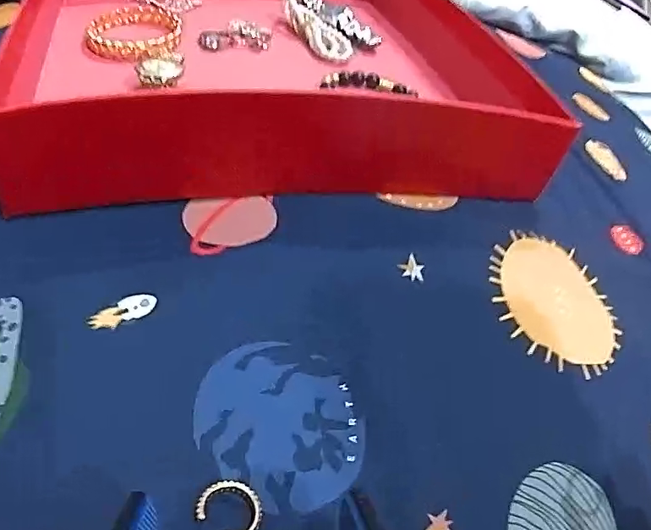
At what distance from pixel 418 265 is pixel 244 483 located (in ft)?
0.347

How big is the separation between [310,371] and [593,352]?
12.3 centimetres

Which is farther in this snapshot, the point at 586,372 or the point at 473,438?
the point at 586,372

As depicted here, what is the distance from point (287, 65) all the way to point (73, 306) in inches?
7.47

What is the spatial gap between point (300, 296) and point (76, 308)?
7.4 cm

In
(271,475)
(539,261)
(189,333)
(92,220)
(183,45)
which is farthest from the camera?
(183,45)

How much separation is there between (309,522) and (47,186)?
141mm

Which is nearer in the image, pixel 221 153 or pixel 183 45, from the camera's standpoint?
pixel 221 153

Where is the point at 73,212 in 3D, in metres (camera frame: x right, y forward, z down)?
(-0.092, 0.177, -0.023)

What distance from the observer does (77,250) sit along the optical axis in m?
0.167

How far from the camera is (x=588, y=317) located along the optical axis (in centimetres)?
20.7

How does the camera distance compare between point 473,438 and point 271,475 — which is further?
point 473,438

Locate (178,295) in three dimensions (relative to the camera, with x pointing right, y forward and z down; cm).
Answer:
(-4.7, 16.4, 0.9)

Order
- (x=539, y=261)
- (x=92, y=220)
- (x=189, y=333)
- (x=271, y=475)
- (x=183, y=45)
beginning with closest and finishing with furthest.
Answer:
(x=271, y=475) < (x=189, y=333) < (x=92, y=220) < (x=539, y=261) < (x=183, y=45)

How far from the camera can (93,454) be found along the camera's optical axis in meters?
0.125

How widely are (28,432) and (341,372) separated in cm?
9.6

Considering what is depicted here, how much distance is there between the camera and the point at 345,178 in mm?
205

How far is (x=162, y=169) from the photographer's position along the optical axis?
17.6cm

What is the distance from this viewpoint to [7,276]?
154 mm

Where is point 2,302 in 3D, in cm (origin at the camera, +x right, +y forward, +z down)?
(-10.5, 14.7, 0.9)

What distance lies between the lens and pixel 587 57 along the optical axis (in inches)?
18.14

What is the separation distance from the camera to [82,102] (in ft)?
0.473

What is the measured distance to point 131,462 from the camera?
0.413 ft
